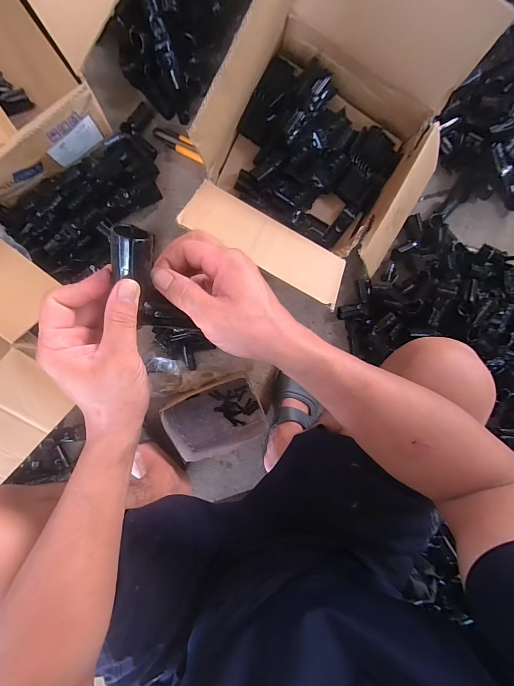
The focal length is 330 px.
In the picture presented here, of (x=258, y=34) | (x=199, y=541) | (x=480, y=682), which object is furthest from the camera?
(x=258, y=34)

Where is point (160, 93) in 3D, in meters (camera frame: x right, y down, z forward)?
(-0.200, -0.501, 0.719)

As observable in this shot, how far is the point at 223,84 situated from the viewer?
19.66 inches

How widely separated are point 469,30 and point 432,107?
101mm

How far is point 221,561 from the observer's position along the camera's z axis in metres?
0.42

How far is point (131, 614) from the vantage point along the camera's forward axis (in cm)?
34.7

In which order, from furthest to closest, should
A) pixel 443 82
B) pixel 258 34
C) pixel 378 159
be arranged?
1. pixel 378 159
2. pixel 443 82
3. pixel 258 34

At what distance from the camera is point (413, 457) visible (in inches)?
11.56

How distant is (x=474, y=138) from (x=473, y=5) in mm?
276

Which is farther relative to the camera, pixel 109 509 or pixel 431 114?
pixel 431 114

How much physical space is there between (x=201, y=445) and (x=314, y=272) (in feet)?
1.48

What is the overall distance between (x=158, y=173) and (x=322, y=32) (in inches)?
15.18

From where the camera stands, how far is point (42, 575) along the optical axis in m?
0.24

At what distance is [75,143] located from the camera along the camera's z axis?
2.119 feet

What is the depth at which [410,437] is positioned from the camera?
0.948ft

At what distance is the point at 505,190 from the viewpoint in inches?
33.03

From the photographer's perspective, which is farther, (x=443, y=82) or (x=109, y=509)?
(x=443, y=82)

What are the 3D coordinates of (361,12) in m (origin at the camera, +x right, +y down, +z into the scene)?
(0.170, -0.539, 0.614)

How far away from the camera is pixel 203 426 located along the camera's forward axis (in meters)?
0.74

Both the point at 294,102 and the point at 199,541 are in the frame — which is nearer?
the point at 199,541

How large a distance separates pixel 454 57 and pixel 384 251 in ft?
1.03

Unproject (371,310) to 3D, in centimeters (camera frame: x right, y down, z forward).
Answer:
(25.9, -6.5, 77.3)

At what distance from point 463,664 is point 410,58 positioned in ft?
2.73
